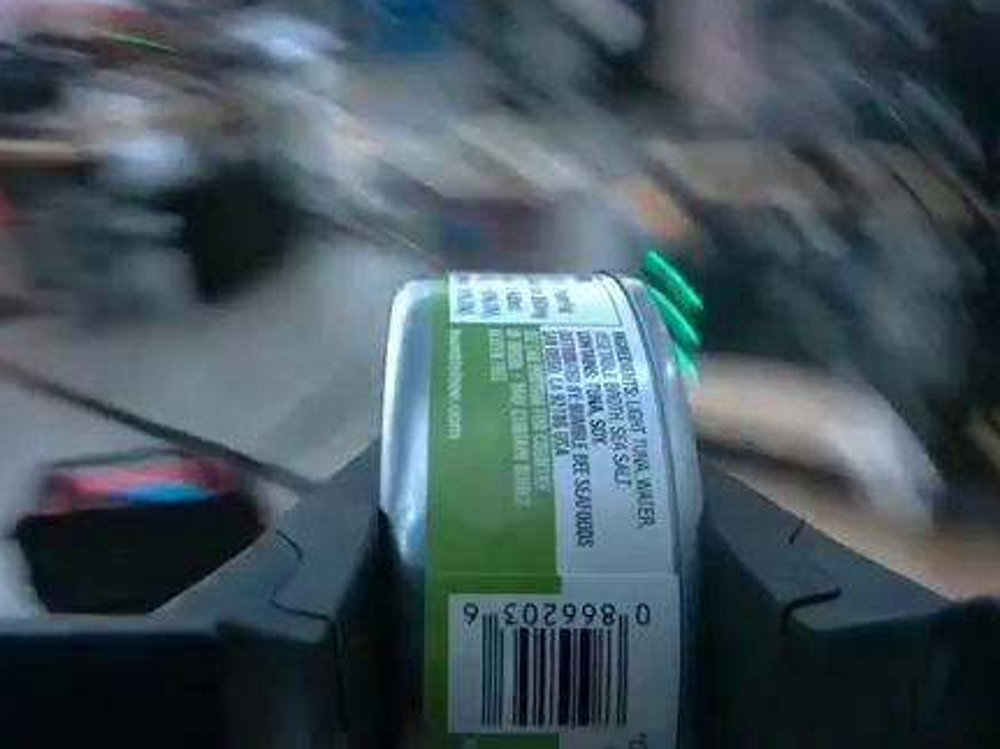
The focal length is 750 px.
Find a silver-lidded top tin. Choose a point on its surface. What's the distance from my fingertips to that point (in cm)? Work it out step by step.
Where the fingertips would meet: pixel (517, 472), depth ≈ 11.0 cm
Silver-lidded top tin: pixel (539, 448), depth ≈ 7.7 cm
Ahead = object depth - fingertip depth = 7.7 - 11.0 = -3.3 cm
Right of the fingertips ≈ -0.1 cm
Down from the fingertips ≈ -0.8 cm
Straight-line distance = √(ahead² + right² + down²) = √((-3.3)² + (-0.1)² + (-0.8)²) = 3.4 cm
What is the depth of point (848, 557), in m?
0.069
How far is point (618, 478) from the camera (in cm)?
7.6
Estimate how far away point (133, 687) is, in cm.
3.5
